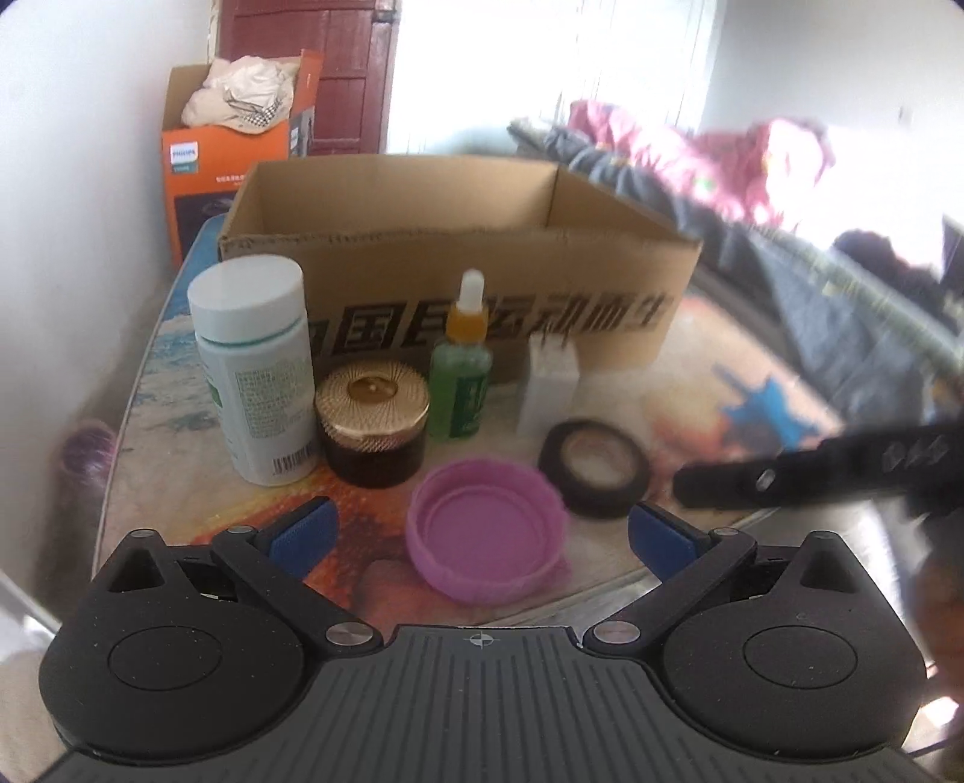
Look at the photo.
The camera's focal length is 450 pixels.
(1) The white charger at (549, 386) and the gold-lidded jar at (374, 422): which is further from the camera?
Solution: white charger
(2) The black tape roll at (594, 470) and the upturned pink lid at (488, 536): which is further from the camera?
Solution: black tape roll
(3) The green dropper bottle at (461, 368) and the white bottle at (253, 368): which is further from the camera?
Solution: green dropper bottle
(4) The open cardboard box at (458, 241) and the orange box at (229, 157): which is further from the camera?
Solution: orange box
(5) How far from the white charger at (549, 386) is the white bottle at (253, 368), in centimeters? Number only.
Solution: 14.7
